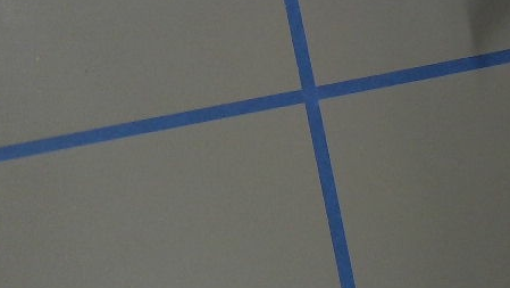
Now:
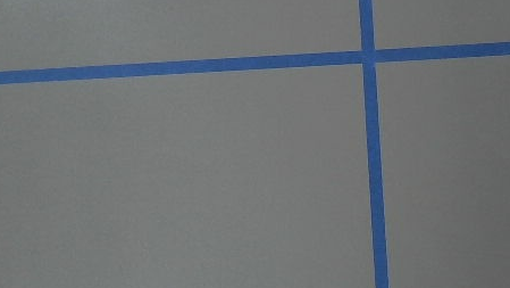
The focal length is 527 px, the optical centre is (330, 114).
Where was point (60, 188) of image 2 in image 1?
[50, 207]
